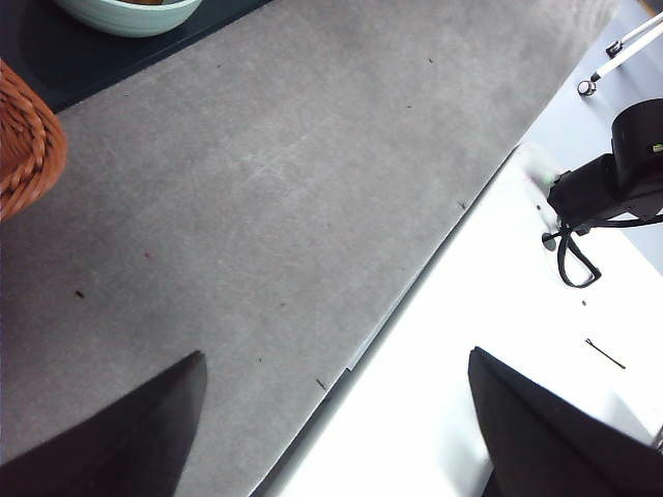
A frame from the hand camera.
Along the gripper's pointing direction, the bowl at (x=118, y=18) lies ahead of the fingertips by 21.6 centimetres.
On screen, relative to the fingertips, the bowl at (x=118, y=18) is higher.
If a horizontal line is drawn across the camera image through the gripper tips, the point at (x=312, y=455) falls below it.
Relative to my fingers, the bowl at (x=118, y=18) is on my left.
